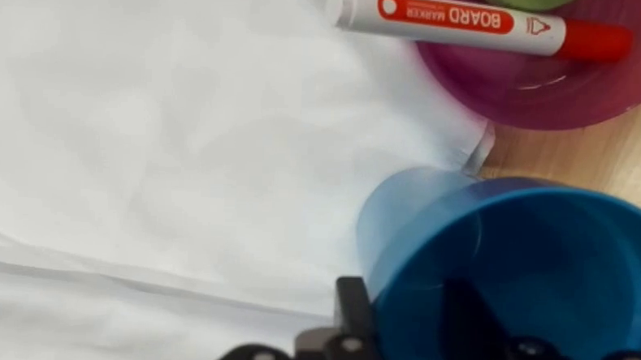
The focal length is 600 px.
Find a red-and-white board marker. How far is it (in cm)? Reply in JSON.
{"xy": [463, 23], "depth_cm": 22.5}
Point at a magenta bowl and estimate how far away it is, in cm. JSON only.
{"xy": [560, 103], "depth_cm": 25.4}
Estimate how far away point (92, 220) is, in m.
0.311
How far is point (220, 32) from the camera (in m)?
0.287
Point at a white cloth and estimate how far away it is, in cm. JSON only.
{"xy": [66, 167], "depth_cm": 30.6}
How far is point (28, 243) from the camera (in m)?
0.315
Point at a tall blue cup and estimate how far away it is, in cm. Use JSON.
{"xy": [594, 264], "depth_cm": 18.4}
